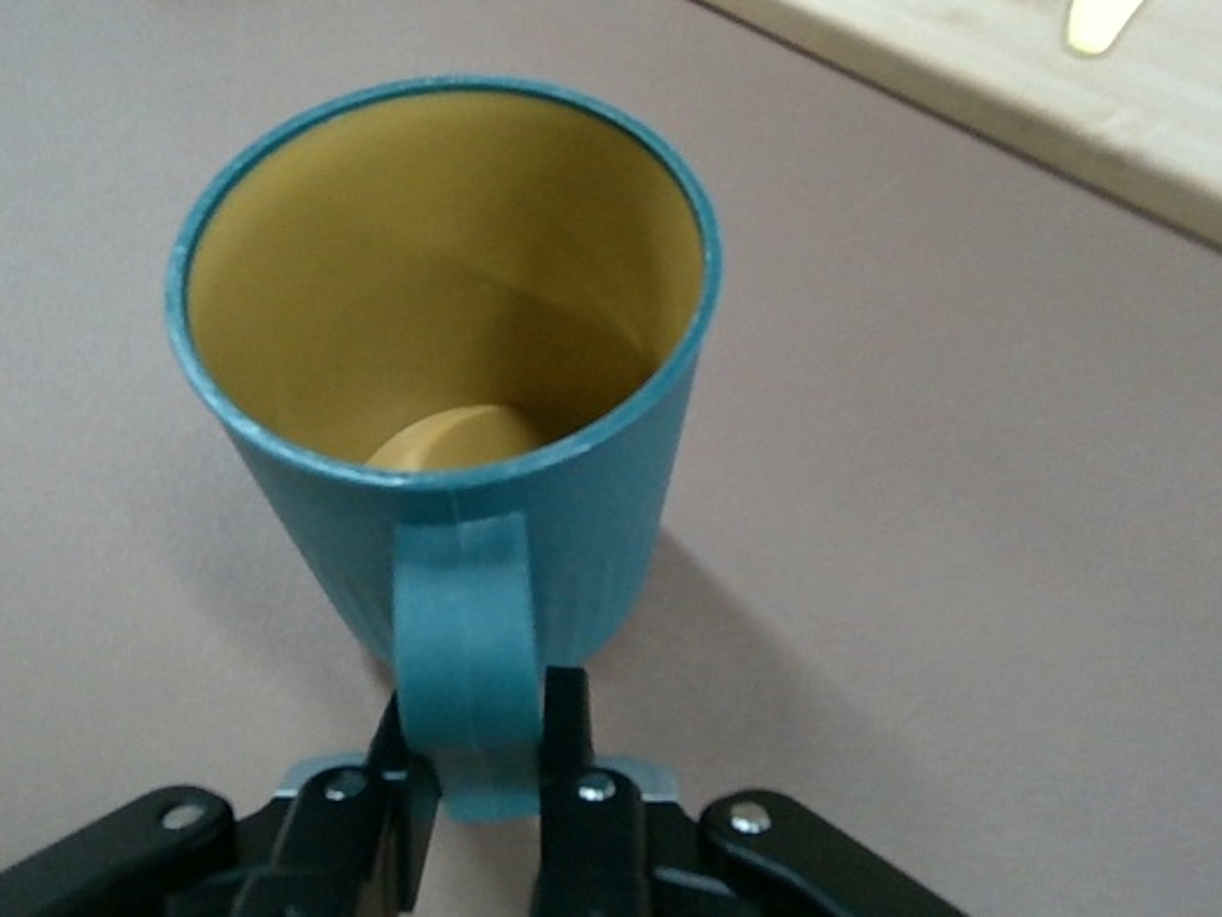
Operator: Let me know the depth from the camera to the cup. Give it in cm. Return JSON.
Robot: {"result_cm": 19.0}
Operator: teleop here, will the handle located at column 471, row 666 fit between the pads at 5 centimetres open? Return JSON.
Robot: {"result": true}
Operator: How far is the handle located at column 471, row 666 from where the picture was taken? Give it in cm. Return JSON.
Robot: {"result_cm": 11.3}
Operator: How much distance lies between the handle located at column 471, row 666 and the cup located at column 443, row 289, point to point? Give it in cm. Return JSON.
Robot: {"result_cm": 9.7}
